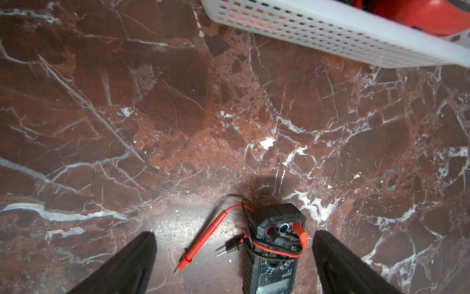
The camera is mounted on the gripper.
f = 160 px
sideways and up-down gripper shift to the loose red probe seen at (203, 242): 3.7 centimetres left; 10.0 centimetres down
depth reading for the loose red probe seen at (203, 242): 20.0 centimetres
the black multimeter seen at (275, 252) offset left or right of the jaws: 4.3 centimetres right
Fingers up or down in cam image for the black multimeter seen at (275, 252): down
